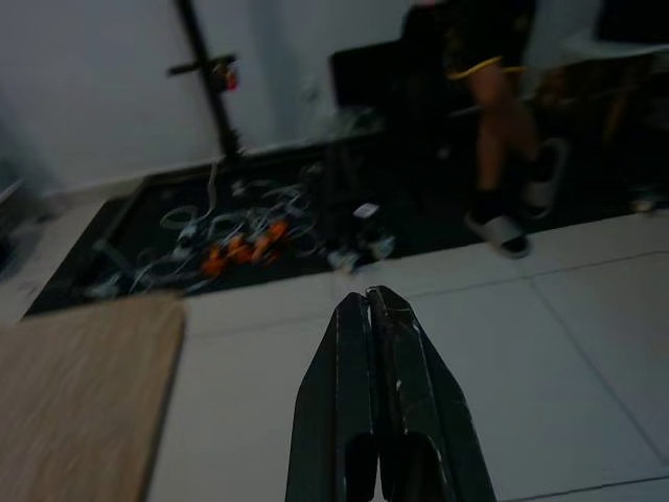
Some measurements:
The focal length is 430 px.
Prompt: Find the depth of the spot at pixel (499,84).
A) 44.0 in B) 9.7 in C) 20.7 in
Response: A)

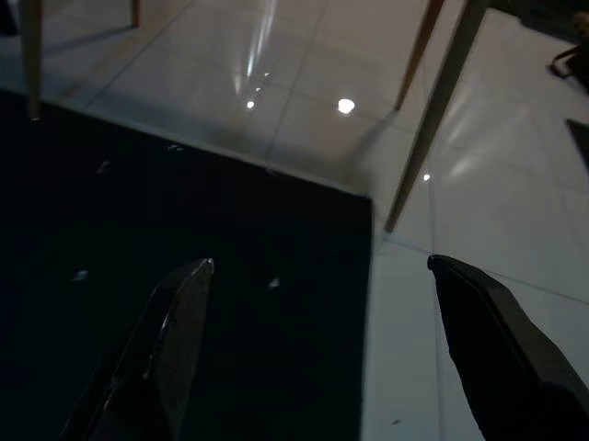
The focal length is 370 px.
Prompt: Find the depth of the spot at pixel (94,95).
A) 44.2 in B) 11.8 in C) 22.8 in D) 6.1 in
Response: A)

